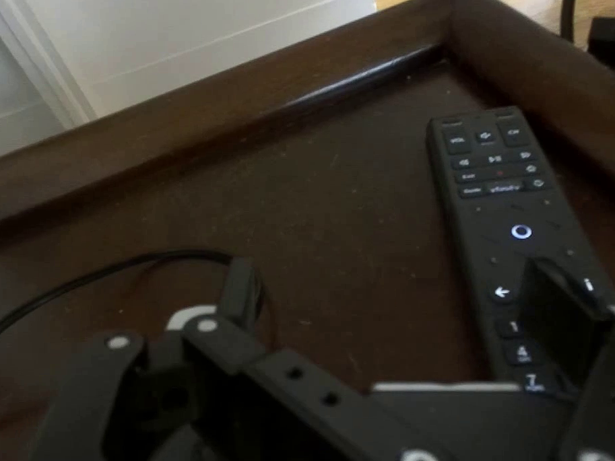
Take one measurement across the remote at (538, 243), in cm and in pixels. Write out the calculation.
Actual span ≈ 4.4 cm
Edge pixels: (462, 266), (582, 230)
Apparent span = √((582 − 462)² + (266 − 230)²) = 125 px
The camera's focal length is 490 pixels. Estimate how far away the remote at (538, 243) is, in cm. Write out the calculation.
Distance = focal length × actual span / apparent span = 490 × 4.4 / 125 = 17.2 cm
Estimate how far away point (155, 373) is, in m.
0.110
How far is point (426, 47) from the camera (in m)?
0.296
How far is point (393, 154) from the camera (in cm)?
25.7
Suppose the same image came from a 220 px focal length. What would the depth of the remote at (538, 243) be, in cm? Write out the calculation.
Distance = focal length × actual span / apparent span = 220 × 4.4 / 125 = 7.7 cm
